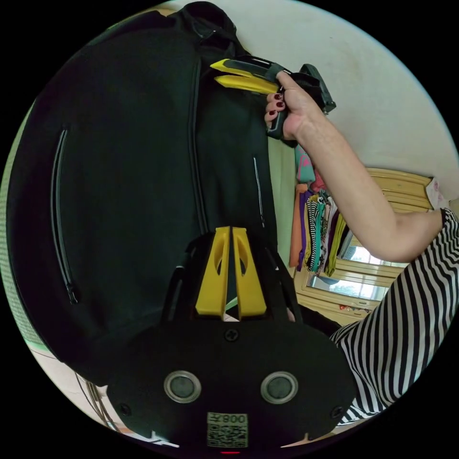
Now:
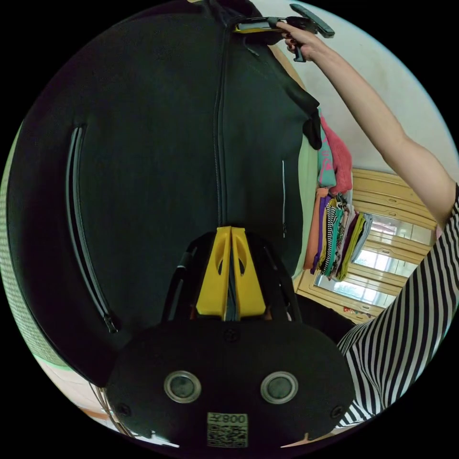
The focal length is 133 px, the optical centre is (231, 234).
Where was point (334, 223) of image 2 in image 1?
[316, 217]
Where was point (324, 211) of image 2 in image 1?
[305, 206]
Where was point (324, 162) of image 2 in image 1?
[301, 158]
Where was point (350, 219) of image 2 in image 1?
[332, 212]
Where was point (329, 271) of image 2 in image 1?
[316, 266]
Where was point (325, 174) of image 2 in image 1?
[303, 170]
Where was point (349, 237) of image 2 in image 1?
[333, 230]
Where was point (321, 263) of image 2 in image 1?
[307, 259]
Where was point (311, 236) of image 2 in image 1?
[293, 232]
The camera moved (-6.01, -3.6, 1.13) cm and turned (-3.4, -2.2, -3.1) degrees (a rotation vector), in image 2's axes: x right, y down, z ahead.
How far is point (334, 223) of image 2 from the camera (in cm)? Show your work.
Same point in image 1: (316, 217)
Lens distortion: too large to triangulate
Depth ≈ 50.9 cm
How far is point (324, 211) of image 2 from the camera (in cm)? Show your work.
Same point in image 1: (305, 206)
Lens distortion: too large to triangulate
Depth ≈ 52.3 cm
